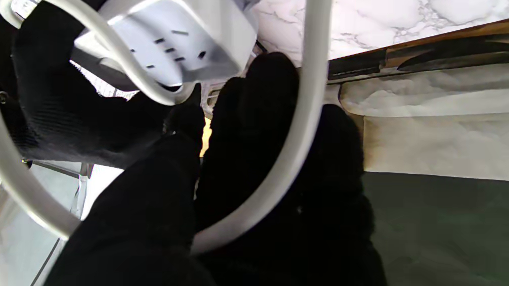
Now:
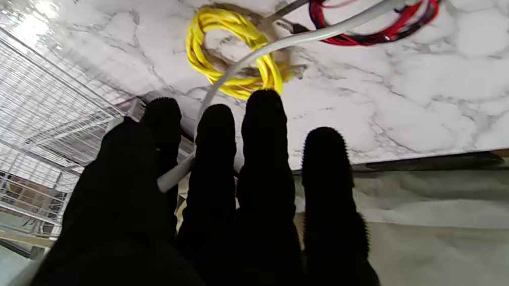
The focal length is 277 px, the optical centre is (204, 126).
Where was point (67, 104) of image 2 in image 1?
out of view
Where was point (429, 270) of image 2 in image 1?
[449, 150]
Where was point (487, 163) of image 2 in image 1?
out of view
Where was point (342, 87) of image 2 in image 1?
out of view
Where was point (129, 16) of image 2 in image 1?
out of view
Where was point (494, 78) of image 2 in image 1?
out of view
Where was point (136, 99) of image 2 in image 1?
out of view
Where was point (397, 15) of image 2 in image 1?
out of view
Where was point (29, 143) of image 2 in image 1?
hidden
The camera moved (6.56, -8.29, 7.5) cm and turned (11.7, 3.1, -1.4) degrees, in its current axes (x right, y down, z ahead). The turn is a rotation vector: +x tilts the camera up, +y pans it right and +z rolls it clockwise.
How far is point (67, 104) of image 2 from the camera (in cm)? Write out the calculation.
Same point in image 1: out of view, so can't triangulate
Depth ~ 39.5 cm
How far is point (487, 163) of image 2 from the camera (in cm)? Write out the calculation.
Same point in image 1: out of view, so can't triangulate
Depth ~ 54.4 cm
